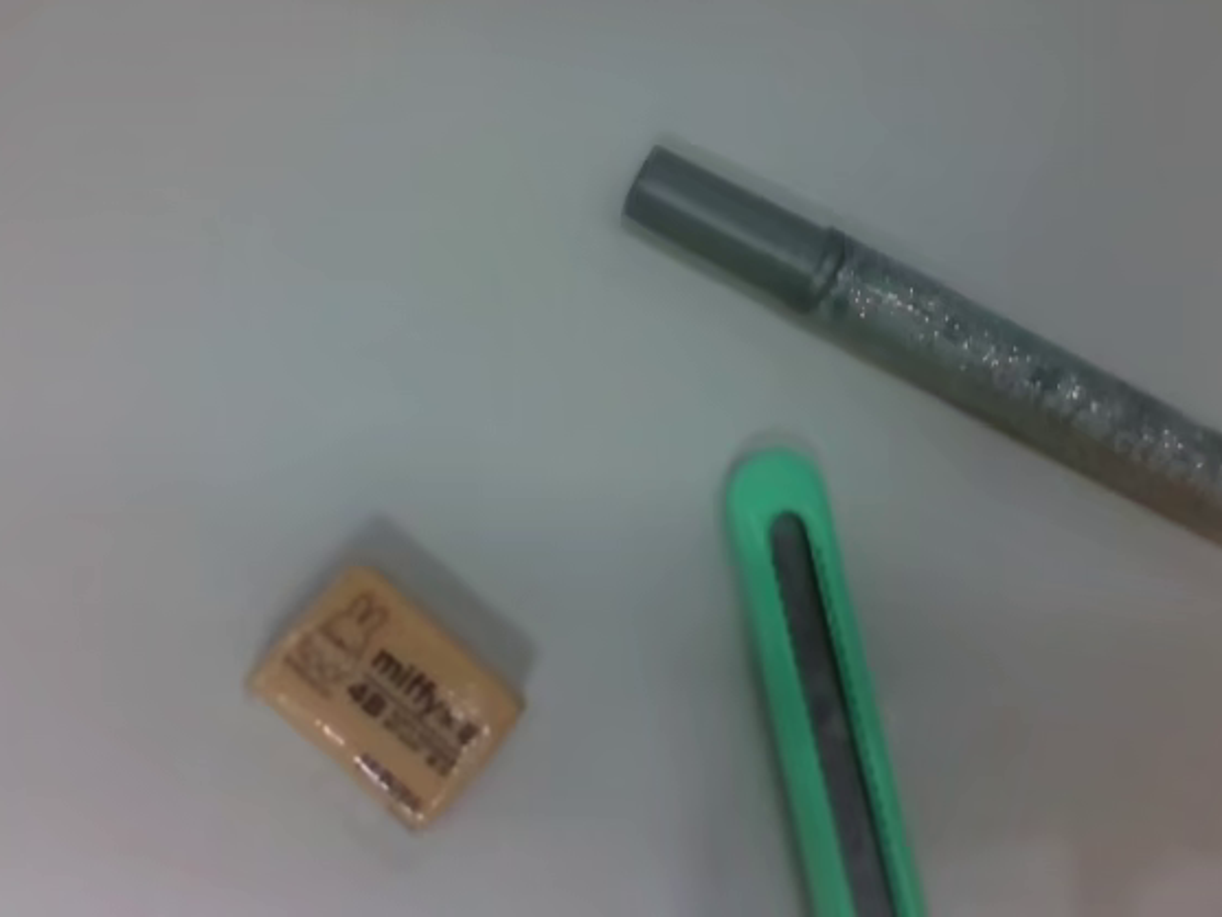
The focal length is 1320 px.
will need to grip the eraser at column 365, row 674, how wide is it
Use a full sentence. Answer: A grasp on the eraser at column 365, row 674 requires a jaw opening of about 0.021 meters.
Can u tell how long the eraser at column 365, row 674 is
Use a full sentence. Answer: Measured along its longest side, the eraser at column 365, row 674 is about 0.031 meters.
